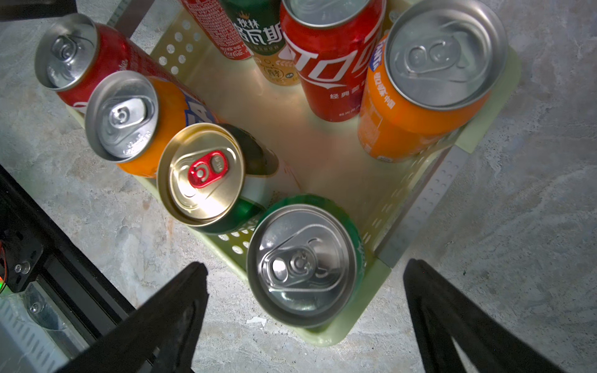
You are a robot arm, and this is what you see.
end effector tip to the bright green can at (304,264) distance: 1.7 centimeters.
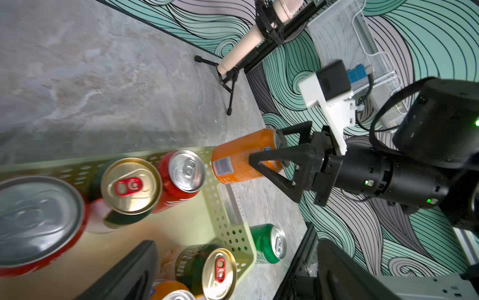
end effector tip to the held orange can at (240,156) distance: 16.2 centimeters.
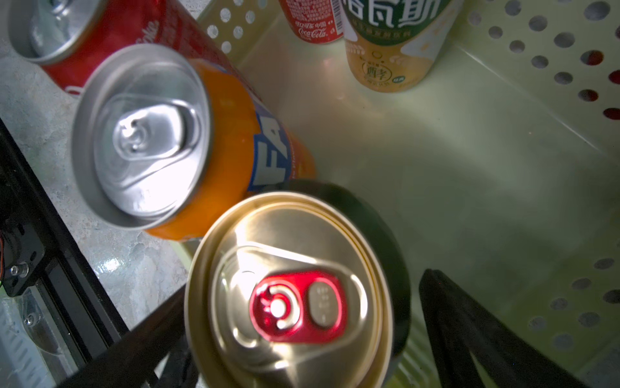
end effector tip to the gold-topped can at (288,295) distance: 4.2 centimeters.
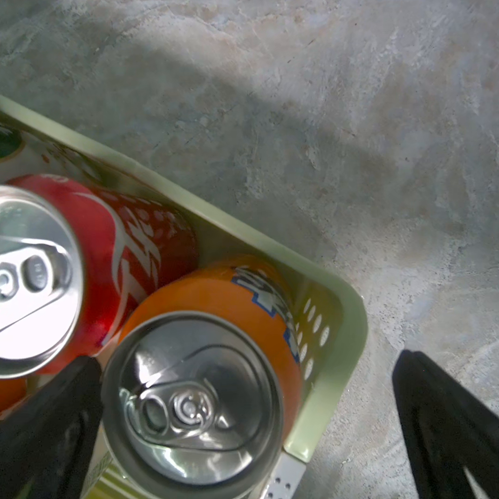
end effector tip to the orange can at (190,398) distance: 2.4 centimeters.
